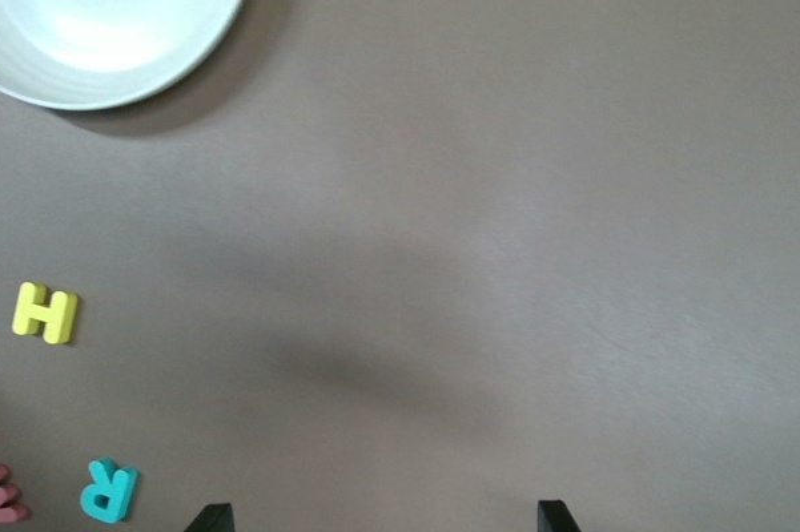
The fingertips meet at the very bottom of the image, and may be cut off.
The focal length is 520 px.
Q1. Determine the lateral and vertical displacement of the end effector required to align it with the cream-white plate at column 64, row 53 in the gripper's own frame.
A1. 19.3 cm to the left, 19.8 cm up

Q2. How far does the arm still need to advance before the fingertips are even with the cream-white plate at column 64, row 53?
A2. around 15.6 cm

